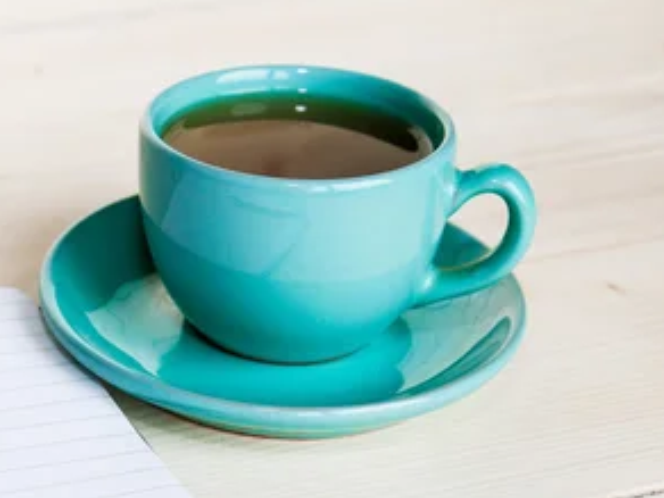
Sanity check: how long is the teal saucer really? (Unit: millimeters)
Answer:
That's around 126 millimetres.
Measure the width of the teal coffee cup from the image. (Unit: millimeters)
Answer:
About 105 millimetres.
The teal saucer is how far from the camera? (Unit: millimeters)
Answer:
The camera is 618 millimetres from the teal saucer.
